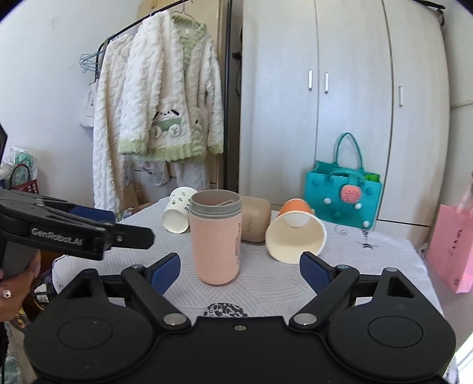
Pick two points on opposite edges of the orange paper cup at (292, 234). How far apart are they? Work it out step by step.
Actual size: about 8.6 cm
Endpoints: (268, 253), (316, 217)
Size in pixels = sqrt((316 - 268)^2 + (253 - 217)^2) = 60 px
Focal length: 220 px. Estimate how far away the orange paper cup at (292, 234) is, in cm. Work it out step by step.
Depth = focal length * actual size / size in pixels = 220 * 8.6 / 60 = 31.5 cm
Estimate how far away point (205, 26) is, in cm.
70.8
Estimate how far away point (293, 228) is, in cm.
30.9
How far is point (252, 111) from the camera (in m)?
0.907
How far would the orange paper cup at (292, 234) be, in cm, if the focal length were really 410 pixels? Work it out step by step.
Depth = focal length * actual size / size in pixels = 410 * 8.6 / 60 = 58.8 cm
